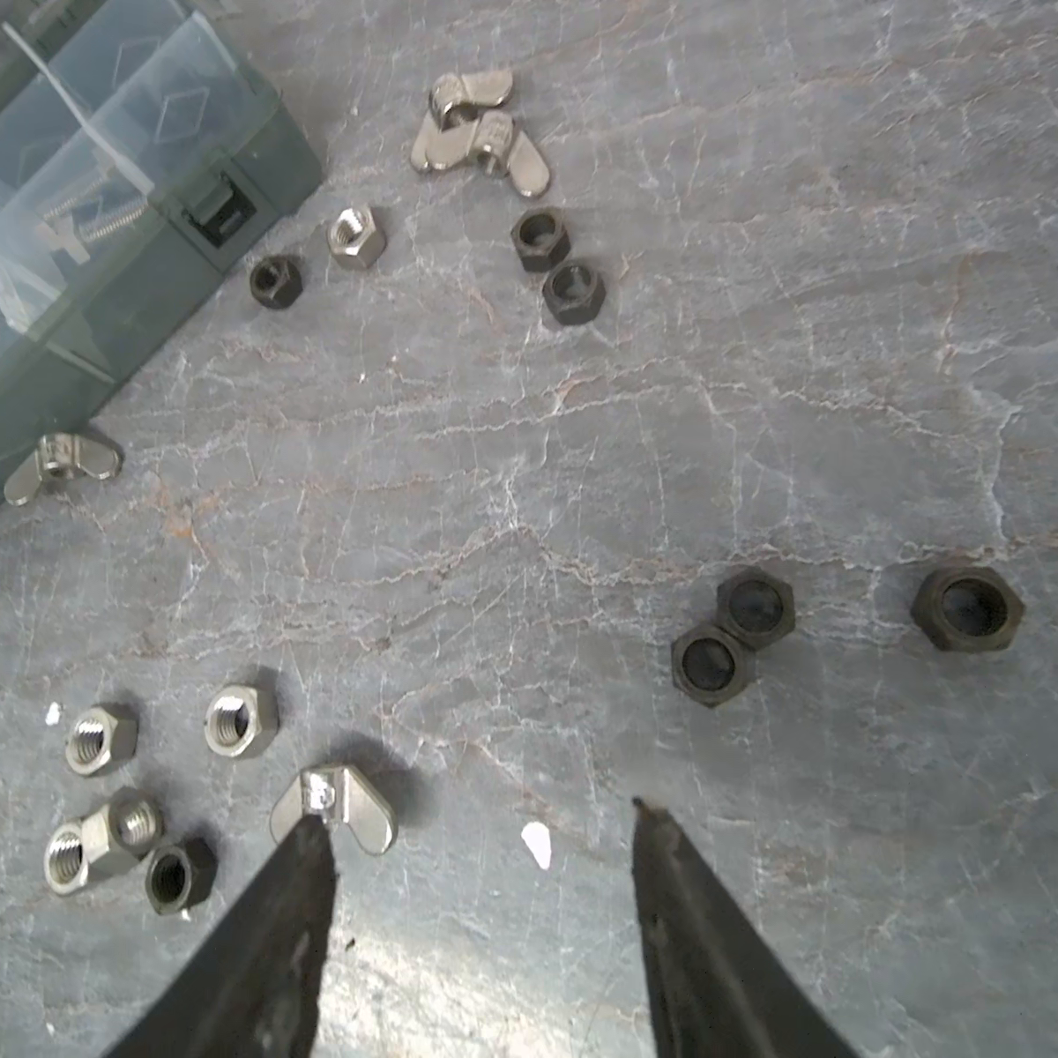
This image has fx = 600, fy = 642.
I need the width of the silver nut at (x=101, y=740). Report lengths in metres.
0.028 m

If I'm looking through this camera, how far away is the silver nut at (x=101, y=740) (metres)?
0.248 m

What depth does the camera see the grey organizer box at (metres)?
0.293 m

